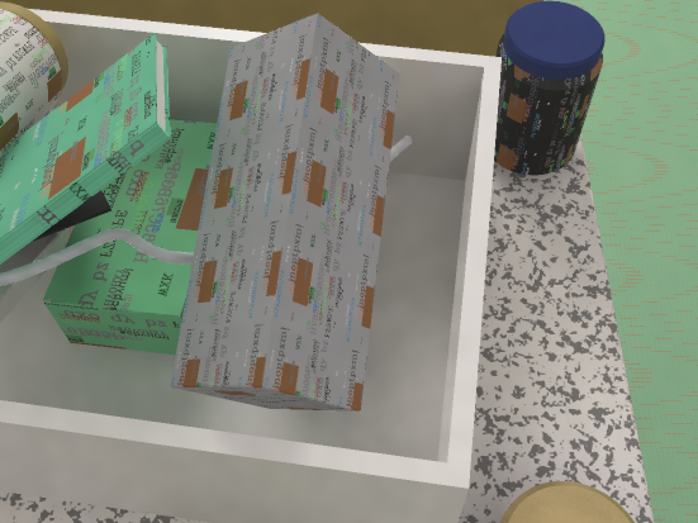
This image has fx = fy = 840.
Estimate the distance from the camera to the book @ <33, 186>. [cm]
Answer:
43.3 centimeters
What's the range from the camera to the box @ <290, 223>, in cm?
Answer:
41.4 centimeters
Determine whether point <25, 428> or point <512, 56> is closer to the camera.
Answer:
point <25, 428>
How far is point <69, 143> from where the picture was taken, in cm?
Answer:
44.6 centimeters
Checking: how far is point <359, 223> from my camera right now, in cm?
Answer:
45.3 centimeters
Depth check: is point <241, 437> in front of point <98, 94> from the camera's point of view?
Answer:
yes
From the camera, how far is point <174, 476>, in cm?
Answer:
44.5 centimeters
